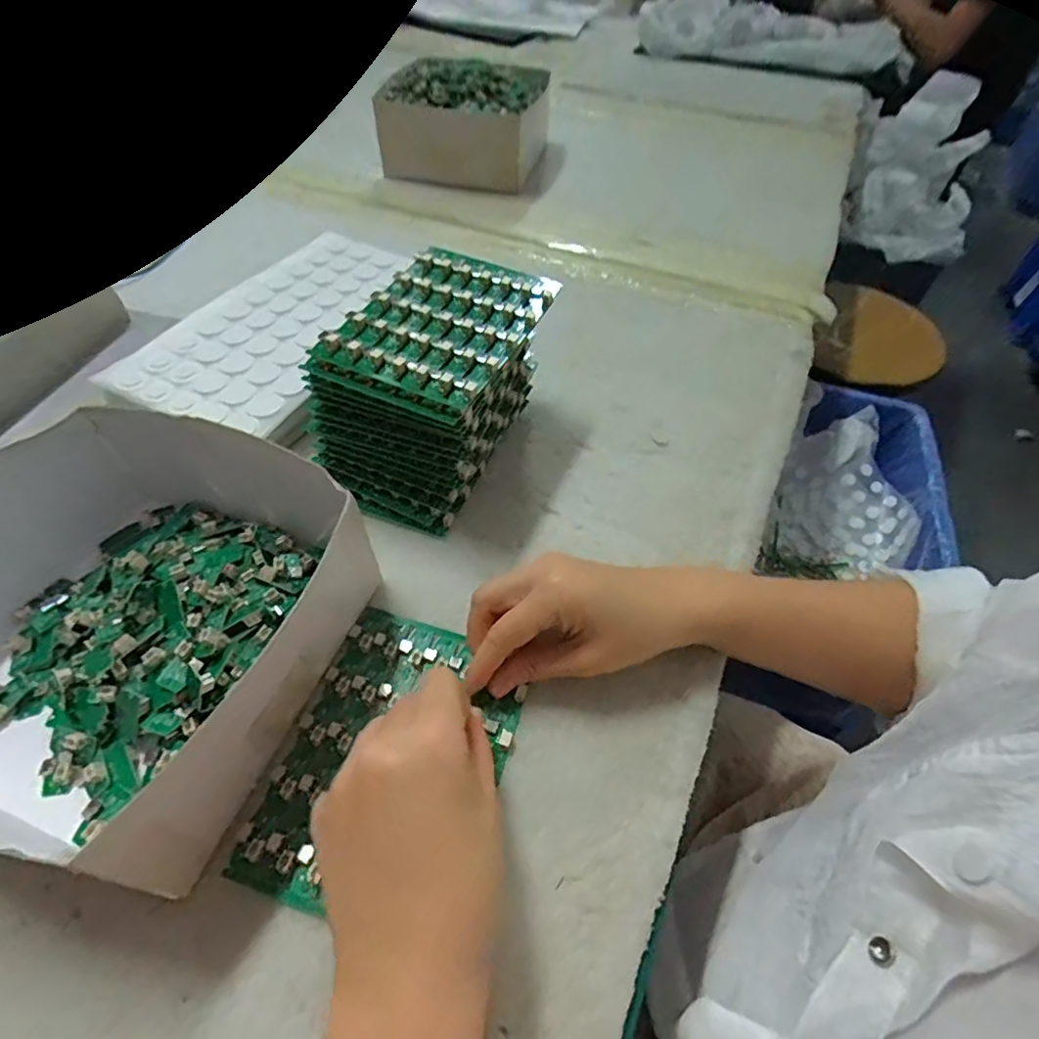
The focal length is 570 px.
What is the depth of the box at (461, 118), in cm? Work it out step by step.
Edge pixels: (374, 126), (548, 126)
Real size ≈ 24.5 cm
Size in the image = 548 - 374 = 174 px
Depth = focal length × real size / size in the image = 570 × 24.5 / 174 = 80.3 cm
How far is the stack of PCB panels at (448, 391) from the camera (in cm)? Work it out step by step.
Edge pixels: (512, 269), (362, 510)
Real size ≈ 21.8 cm
Size in the image = √((512 - 362)² + (510 - 269)²) = 284 px
Depth = focal length × real size / size in the image = 570 × 21.8 / 284 = 43.8 cm
